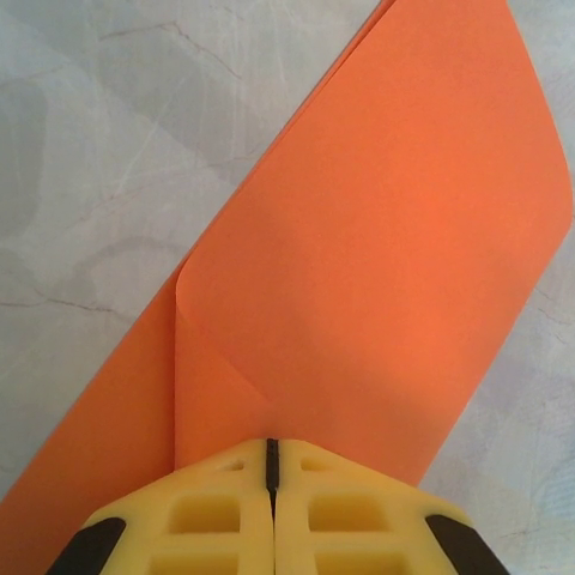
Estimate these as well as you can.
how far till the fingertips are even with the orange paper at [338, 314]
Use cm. 1.7cm.
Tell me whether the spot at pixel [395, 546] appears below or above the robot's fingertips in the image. Below.
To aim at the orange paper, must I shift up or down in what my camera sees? Up.
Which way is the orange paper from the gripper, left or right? Right.
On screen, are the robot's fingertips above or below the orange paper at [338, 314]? Below.
